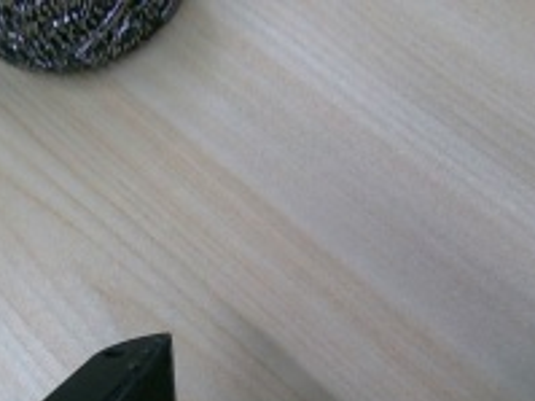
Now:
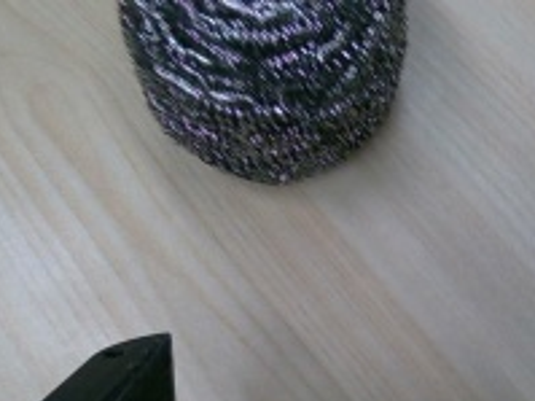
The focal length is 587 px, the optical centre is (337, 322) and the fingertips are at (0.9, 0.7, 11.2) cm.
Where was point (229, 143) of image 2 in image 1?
[24, 30]
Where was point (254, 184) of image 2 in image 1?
[62, 79]
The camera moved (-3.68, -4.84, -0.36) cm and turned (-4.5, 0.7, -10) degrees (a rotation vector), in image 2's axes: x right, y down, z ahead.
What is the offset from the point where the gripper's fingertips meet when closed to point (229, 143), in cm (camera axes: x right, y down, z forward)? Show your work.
In image 1: (24, 30)
Lens distortion: small
With the camera's turn undone = (24, 30) rotated by (4.5, -0.7, 10) degrees = (62, -86)
Parallax in y = -86 − 143 = -229 px
Pixels from centre = -86 − 322 = -408 px
Depth = (focal length × move down − pixels from centre × move ahead) ÷ parallax = (587 × (-4.84) − (-408) × (-0.36)) ÷ (-229) = (-2841.08 − 146.88) ÷ (-229) = -2987.96 ÷ (-229) = 13.0 cm
Right of the camera = (x − centre x) × depth ÷ focal length = (229 − 337) × 13.0 ÷ 587 = -2.4 cm
Down from the camera = (y − centre y) × depth ÷ focal length = (143 − 322) × 13.0 ÷ 587 = -4.0 cm
Offset = (right, down, depth) − fingertips = (-2.4, -4.0, 13.0) − (0.9, 0.7, 11.2) = (-3.3, -4.7, 1.8) cm
Between the fingers? no
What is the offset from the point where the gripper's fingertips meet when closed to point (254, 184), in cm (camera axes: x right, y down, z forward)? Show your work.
In image 1: (62, 79)
Lens distortion: small
With the camera's turn undone = (62, 79) rotated by (4.5, -0.7, 10) degrees = (95, -26)
Parallax in y = -26 − 184 = -210 px
Pixels from centre = -26 − 322 = -348 px
Depth = (focal length × move down − pixels from centre × move ahead) ÷ parallax = (587 × (-4.84) − (-348) × (-0.36)) ÷ (-210) = (-2841.08 − 125.28) ÷ (-210) = -2966.36 ÷ (-210) = 14.1 cm
Right of the camera = (x − centre x) × depth ÷ focal length = (254 − 337) × 14.1 ÷ 587 = -2.0 cm
Down from the camera = (y − centre y) × depth ÷ focal length = (184 − 322) × 14.1 ÷ 587 = -3.3 cm
Offset = (right, down, depth) − fingertips = (-2.0, -3.3, 14.1) − (0.9, 0.7, 11.2) = (-2.9, -4.0, 2.9) cm
Between the fingers? no
